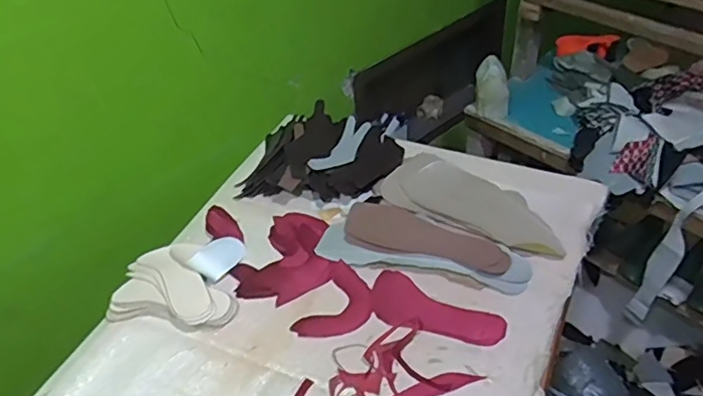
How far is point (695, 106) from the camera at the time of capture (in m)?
1.18

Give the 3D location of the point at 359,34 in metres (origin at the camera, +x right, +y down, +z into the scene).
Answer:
(0.020, -0.442, 1.569)

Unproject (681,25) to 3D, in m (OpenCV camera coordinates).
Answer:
(0.627, -0.328, 1.101)

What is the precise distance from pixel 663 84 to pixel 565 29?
293mm

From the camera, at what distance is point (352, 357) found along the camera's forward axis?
30.14 inches

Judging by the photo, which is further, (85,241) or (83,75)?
(85,241)

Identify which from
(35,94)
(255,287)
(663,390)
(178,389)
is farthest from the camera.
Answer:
(663,390)

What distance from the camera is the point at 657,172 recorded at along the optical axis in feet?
3.63

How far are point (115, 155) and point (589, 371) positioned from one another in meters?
1.19

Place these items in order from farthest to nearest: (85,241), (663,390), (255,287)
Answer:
(663,390), (85,241), (255,287)

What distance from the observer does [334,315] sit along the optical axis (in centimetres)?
82.7

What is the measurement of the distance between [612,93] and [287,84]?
753 mm

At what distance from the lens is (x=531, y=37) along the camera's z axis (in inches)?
52.97

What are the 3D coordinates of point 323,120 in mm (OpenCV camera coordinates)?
(-49, -138, 1026)

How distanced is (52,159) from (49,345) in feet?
1.38

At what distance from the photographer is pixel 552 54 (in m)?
1.43

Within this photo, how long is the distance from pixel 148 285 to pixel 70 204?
516mm

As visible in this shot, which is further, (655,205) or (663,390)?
(663,390)

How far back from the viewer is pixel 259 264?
2.962ft

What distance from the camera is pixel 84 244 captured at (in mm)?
1289

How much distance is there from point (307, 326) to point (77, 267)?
73.1 cm

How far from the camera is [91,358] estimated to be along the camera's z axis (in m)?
0.80
